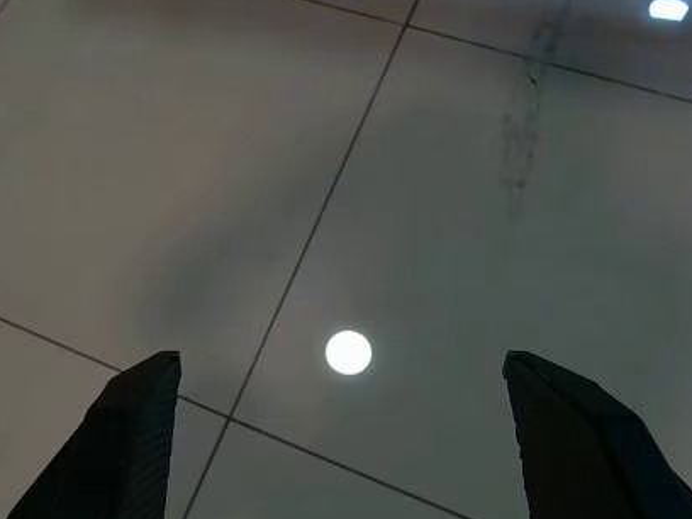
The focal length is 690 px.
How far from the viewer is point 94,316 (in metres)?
0.77

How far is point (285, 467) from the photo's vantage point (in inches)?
27.06

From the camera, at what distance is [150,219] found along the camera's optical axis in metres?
0.81

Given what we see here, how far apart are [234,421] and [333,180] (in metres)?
0.30

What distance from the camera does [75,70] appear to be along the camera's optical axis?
2.952 feet

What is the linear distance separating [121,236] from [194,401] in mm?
224

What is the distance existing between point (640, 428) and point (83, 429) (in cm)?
6.8

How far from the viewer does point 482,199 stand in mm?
816

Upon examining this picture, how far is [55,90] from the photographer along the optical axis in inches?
35.00

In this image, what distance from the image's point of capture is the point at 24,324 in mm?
766

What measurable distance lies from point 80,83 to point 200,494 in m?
0.56

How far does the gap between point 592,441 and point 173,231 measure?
75.8 cm

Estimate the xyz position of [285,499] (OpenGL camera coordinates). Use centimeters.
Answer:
(-6.0, -23.8, -67.6)

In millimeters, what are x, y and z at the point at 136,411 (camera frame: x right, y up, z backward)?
(-26, -19, -84)

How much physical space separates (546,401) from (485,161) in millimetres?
761

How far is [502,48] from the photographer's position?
900mm

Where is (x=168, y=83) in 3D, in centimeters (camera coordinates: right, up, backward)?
(-23.1, 22.8, -88.6)

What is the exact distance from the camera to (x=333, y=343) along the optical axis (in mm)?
747
